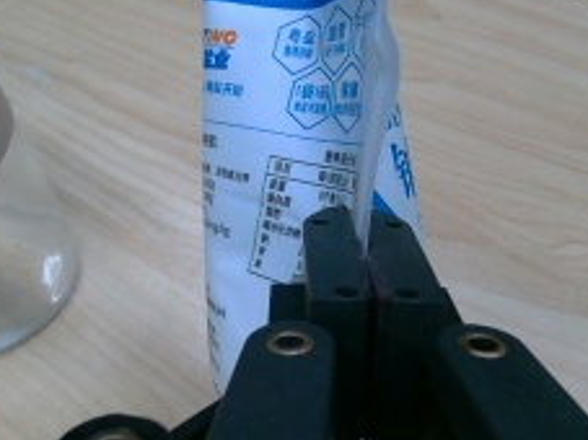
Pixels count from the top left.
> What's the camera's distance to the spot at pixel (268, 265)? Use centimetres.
About 14.5 cm.
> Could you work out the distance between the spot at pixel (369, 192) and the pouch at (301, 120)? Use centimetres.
About 3.0 cm.
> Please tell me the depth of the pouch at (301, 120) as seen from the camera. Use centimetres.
About 12.8 cm.
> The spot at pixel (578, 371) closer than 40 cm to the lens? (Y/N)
Y.
